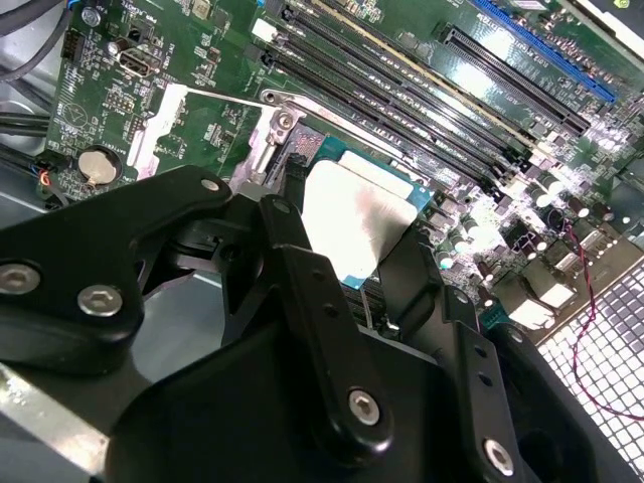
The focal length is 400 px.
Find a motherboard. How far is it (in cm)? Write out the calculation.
Pixel: (501, 106)
Endpoints: (67, 164), (634, 164)
Size in pixels = 634 - 67 = 567 px
Actual size ≈ 31.6 cm
Distance from the camera = focal length · actual size / size in pixels = 400 · 31.6 / 567 = 22.3 cm
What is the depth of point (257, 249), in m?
0.102
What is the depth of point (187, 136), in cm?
21.3
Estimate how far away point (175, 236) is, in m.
0.098
